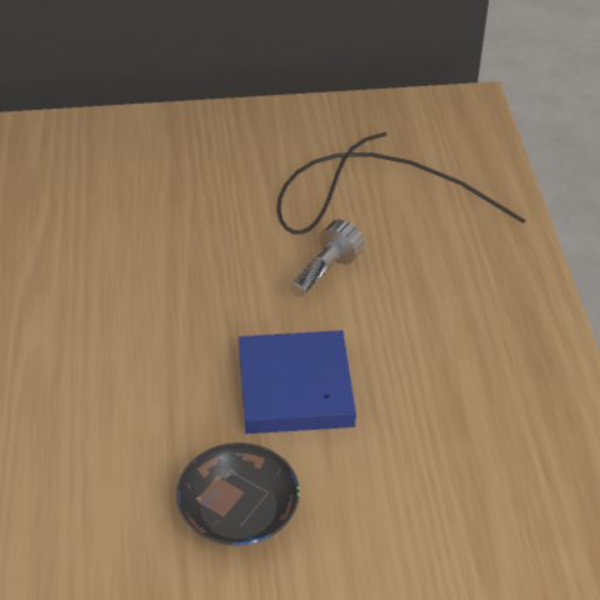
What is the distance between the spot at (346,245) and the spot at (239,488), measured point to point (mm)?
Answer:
258
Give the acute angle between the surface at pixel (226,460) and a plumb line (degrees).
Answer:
42
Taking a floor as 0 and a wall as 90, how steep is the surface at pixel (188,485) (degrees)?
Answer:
53
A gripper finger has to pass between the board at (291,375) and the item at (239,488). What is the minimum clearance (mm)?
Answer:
24
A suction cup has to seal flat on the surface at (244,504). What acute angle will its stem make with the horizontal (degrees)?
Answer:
90
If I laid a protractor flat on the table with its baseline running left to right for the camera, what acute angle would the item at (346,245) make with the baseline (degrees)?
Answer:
56
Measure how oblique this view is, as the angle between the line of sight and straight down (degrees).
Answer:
44
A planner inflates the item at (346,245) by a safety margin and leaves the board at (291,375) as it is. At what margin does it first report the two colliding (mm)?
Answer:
42
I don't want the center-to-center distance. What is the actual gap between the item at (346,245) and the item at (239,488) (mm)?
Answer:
166
